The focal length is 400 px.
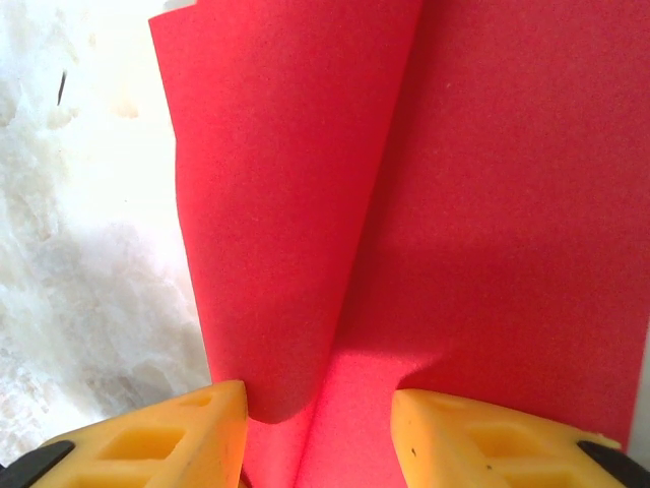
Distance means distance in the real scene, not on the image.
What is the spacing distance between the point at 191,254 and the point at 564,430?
89mm

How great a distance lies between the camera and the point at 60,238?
0.153 m

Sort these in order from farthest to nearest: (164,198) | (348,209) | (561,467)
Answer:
(164,198), (348,209), (561,467)

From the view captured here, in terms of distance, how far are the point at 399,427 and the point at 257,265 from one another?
0.160 ft

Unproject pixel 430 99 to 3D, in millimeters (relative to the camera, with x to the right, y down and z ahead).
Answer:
(17, -24, 65)

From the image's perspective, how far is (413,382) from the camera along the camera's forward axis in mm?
84

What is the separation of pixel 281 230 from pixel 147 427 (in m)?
0.044

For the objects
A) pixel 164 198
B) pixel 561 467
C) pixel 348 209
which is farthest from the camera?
pixel 164 198

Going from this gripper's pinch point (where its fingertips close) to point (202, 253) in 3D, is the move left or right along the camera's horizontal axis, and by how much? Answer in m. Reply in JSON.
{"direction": "left", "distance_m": 0.031}

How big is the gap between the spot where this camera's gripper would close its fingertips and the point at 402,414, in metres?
0.018

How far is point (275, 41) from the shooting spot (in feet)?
0.226

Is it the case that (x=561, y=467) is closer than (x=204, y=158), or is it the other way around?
(x=561, y=467)

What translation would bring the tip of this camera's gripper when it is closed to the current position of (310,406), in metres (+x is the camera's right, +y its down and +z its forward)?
(-0.005, 0.005, 0.009)

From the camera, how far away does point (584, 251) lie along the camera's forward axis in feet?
0.198

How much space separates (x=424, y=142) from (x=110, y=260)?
11.7 centimetres

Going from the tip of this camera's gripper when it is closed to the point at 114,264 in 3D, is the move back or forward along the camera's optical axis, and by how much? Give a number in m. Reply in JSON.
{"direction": "forward", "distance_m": 0.044}

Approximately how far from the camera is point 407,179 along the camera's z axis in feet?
0.233

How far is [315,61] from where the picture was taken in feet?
0.221

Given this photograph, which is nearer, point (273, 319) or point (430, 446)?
point (430, 446)

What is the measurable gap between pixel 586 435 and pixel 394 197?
0.051 metres

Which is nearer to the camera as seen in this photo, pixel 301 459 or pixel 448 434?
pixel 448 434

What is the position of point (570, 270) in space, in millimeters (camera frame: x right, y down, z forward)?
(39, 4, 62)

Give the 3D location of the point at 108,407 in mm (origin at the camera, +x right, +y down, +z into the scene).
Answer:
(-102, 74, 185)

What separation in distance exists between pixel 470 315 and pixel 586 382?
2.1 cm

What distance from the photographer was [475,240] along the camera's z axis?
0.068m

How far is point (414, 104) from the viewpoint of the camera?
0.066 meters

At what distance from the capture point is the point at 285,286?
88 mm
